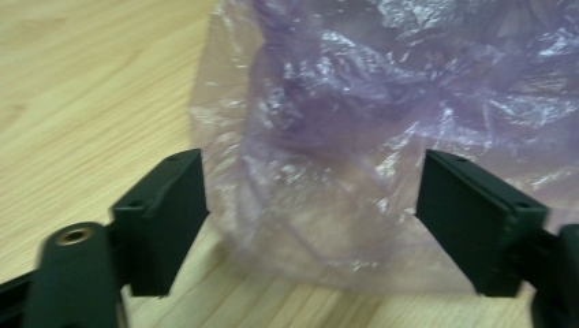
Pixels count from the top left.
Q: Under 15 cm from the camera, the spot at pixel (488, 204)?
A: yes
Q: Measure how much further back the spot at pixel (204, 112) is relative to the spot at pixel (365, 198). Answer in cm. Just the number.
A: 2.4
Q: distance from the spot at pixel (365, 198) to the spot at pixel (247, 223)? Answer in cm. Just the number.
A: 5.0
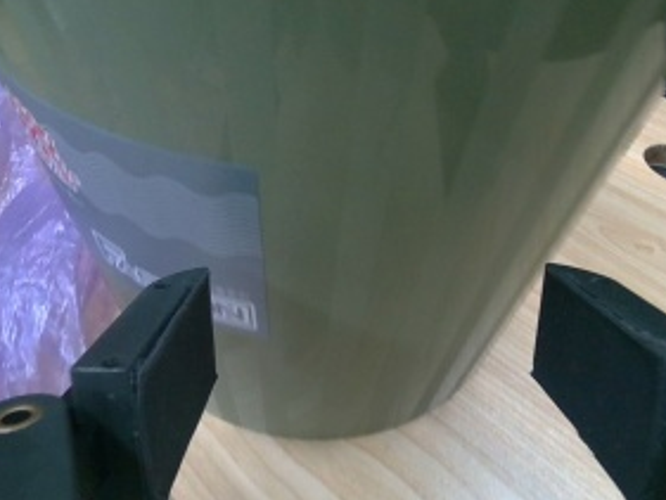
Q: Under 10 cm from the camera, the spot at pixel (41, 311)?
A: no
Q: Measure how much further back the spot at pixel (449, 441) is relative to the spot at pixel (432, 231). Answer in cm. Just the number.
A: 7.7
Q: distance from the spot at pixel (524, 392) to the spot at pixel (648, 420)? Answer in cm. Just the number.
A: 13.4
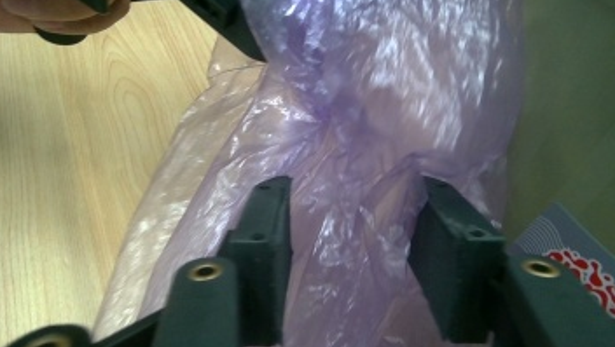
Q: Under 5 cm from the camera, the spot at pixel (254, 14)?
A: no
Q: Measure how much further back the spot at pixel (88, 278) is relative to the spot at pixel (437, 11). Answer in cm. Just the number.
A: 9.5
Q: distance from the spot at pixel (27, 218) to the spot at pixel (437, 11)? Answer in cm. Just the number.
A: 24.3
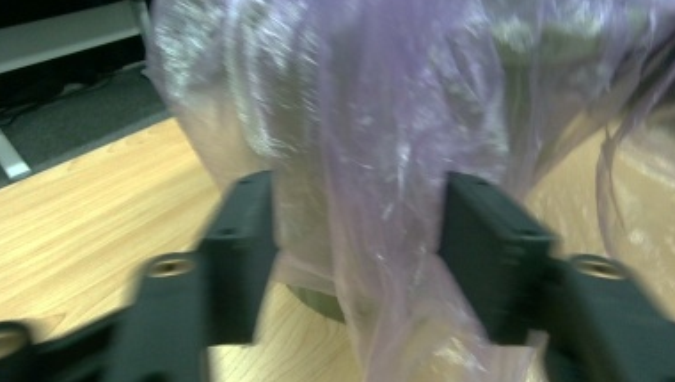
Q: Under 20 cm from the camera, the spot at pixel (9, 276)?
A: no
Q: Measure how much further back the spot at pixel (4, 87) is relative to the spot at pixel (38, 219). Answer in cm. Just the number.
A: 132.0
Q: distance from the spot at pixel (22, 16) to the spot at pixel (18, 144)? Answer in cm. Just the number.
A: 53.7
